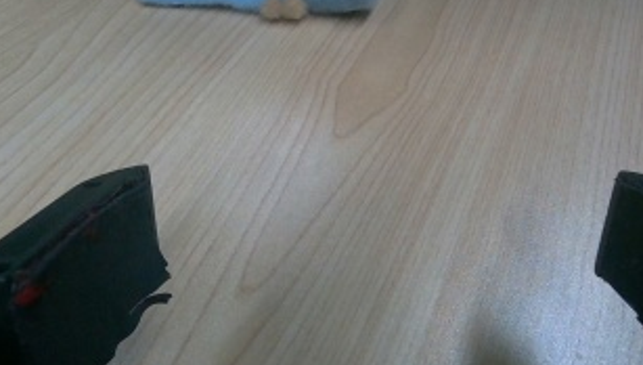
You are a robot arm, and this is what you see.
Tell which is farther away: pixel (76, 36) or pixel (191, 231).
pixel (76, 36)
Pixel (340, 242) or pixel (308, 97), which one's closer?
pixel (340, 242)
What is the depth value of pixel (269, 7) in inches? A rough figure will do. Spell it out.
seven inches
